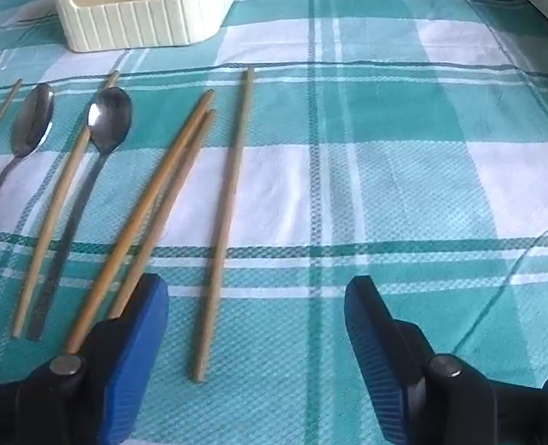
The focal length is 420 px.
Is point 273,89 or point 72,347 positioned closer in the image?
point 72,347

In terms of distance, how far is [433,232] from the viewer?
20.7 cm

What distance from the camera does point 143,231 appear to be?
8.65 inches

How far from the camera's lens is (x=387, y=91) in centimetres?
28.5

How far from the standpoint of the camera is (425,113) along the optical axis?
269 millimetres

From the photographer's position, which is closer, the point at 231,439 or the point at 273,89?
the point at 231,439

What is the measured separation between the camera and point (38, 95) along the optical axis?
27.5 cm

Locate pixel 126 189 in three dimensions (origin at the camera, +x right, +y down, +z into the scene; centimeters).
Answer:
(-8.7, -1.8, 24.1)

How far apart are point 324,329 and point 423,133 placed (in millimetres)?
147

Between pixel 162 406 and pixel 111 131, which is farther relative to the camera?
pixel 111 131

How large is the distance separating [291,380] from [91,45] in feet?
1.149

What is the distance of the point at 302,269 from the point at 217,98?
0.154 metres

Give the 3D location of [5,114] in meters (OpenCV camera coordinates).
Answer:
(-0.233, -0.088, 0.305)

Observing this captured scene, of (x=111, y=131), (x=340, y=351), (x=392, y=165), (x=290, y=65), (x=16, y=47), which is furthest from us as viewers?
(x=16, y=47)

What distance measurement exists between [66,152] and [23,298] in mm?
117

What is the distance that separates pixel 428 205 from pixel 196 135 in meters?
0.148

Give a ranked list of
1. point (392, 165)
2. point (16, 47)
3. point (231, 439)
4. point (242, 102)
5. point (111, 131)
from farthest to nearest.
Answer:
point (16, 47) > point (242, 102) > point (111, 131) > point (392, 165) > point (231, 439)

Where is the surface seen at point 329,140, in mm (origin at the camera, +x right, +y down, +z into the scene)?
(34, -50, 256)

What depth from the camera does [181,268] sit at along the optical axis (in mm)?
205

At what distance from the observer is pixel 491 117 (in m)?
0.262

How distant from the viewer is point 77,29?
33.9 centimetres

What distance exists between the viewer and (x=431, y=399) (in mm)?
76

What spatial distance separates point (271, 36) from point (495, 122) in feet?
0.675
